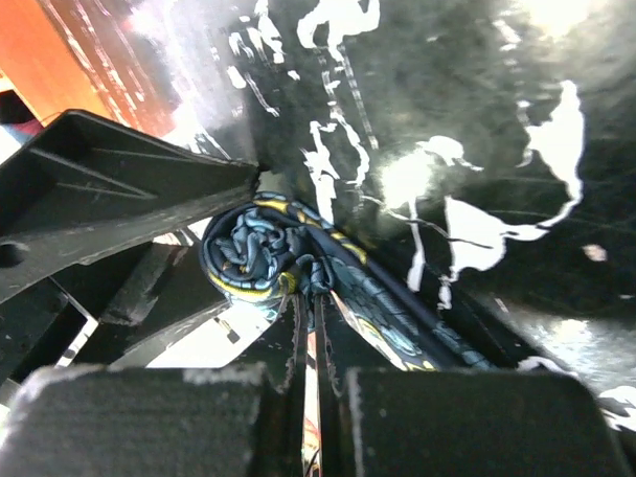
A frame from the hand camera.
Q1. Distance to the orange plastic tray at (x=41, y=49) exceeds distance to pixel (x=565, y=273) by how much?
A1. In this image, the orange plastic tray at (x=41, y=49) is behind pixel (x=565, y=273) by roughly 234 mm.

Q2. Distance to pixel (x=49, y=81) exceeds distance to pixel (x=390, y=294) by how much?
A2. In this image, pixel (x=49, y=81) is behind pixel (x=390, y=294) by roughly 202 mm.

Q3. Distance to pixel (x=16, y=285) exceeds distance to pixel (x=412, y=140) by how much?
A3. In this image, pixel (x=16, y=285) is behind pixel (x=412, y=140) by roughly 49 mm.

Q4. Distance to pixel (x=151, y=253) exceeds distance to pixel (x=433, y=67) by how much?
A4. In this image, pixel (x=151, y=253) is behind pixel (x=433, y=67) by roughly 145 mm.

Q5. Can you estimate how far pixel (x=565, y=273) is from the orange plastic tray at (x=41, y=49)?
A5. The straight-line distance between the orange plastic tray at (x=41, y=49) and pixel (x=565, y=273) is 371 mm.

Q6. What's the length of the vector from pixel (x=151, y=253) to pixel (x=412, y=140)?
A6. Measured in 3D, the distance from pixel (x=151, y=253) to pixel (x=412, y=140) is 168 mm.

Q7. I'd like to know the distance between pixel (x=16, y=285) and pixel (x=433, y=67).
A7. Straight-line distance, pixel (x=16, y=285) to pixel (x=433, y=67): 135 mm.

